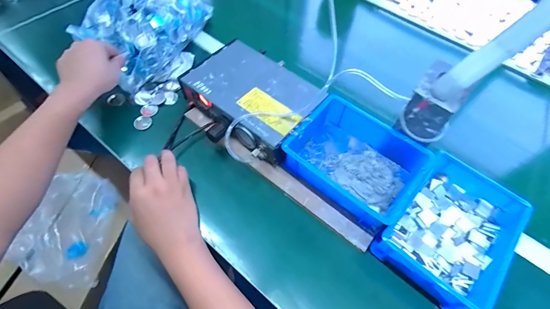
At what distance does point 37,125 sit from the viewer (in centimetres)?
41.7

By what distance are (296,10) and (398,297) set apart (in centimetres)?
201.1

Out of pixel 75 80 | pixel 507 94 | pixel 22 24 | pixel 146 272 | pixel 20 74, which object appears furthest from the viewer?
pixel 20 74

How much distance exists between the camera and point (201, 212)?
0.494 metres

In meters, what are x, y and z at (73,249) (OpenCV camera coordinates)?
(-0.497, 0.234, 0.717)

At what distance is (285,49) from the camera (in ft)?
7.587

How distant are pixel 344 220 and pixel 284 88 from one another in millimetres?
247

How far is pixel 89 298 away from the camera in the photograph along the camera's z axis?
0.655 metres

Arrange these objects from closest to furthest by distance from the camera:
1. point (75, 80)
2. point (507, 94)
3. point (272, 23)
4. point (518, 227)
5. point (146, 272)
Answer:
point (518, 227) → point (75, 80) → point (146, 272) → point (507, 94) → point (272, 23)

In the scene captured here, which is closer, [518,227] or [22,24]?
[518,227]

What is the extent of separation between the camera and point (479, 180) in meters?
0.459

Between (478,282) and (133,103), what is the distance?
0.646m

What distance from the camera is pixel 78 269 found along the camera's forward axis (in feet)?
2.246

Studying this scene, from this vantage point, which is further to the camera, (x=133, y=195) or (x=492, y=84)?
(x=492, y=84)

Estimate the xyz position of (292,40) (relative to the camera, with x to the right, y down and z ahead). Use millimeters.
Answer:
(132, -876, 2227)

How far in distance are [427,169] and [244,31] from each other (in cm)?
216.3

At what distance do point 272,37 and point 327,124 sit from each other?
194.0 cm

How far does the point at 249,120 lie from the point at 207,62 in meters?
0.159

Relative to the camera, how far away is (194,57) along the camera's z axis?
0.639 metres

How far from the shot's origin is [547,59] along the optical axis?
2.236 ft

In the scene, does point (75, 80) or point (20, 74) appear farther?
point (20, 74)

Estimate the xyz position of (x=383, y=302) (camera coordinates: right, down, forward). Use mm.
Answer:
(154, 209, 412)

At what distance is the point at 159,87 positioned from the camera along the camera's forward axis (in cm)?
60.2
